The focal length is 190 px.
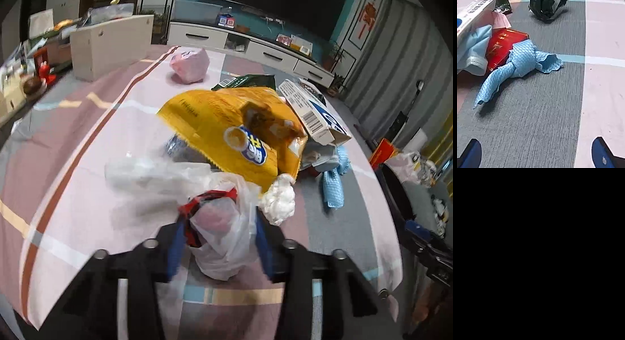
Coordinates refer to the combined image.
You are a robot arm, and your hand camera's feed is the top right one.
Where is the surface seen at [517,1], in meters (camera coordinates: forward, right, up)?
(0.435, -0.058, 0.204)

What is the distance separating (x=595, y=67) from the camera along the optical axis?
254 millimetres

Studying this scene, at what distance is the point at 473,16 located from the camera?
0.229 meters

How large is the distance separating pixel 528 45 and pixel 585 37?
111mm

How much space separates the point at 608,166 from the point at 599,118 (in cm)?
11.8

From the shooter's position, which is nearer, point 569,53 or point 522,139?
point 522,139

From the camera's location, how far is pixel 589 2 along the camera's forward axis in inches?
15.28

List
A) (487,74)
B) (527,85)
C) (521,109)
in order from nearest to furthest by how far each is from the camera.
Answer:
1. (521,109)
2. (527,85)
3. (487,74)

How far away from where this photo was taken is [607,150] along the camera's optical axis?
0.097 metres

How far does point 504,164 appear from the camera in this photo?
0.591 ft

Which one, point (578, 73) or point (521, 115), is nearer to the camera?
point (521, 115)

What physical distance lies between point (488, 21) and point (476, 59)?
0.091 meters

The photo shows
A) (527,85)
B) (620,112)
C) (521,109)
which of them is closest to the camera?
(620,112)

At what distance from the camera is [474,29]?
0.233m

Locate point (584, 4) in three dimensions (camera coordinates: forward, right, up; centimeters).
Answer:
(38.4, 9.5, 17.6)

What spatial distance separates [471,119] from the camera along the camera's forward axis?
0.733 feet

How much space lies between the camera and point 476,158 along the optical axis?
0.339 feet

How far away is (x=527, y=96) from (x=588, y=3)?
0.273 m

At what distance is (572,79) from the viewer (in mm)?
245

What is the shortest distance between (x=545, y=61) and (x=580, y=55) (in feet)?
0.196

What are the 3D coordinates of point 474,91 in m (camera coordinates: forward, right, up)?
(0.254, -0.094, -0.010)

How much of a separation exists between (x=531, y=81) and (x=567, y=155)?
0.366 feet

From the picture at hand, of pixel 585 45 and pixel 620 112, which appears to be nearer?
pixel 620 112
